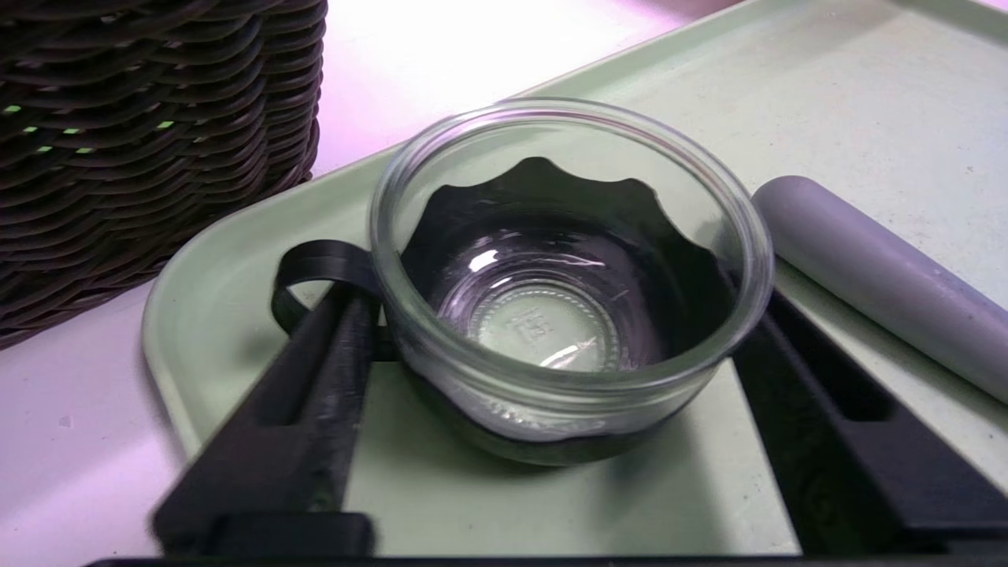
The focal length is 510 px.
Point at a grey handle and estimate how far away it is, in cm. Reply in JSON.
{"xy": [873, 283], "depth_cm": 13.7}
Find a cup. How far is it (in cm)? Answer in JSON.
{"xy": [567, 267], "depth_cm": 13.4}
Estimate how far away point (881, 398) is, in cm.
7.6
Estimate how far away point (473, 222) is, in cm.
13.0
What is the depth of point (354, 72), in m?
0.218
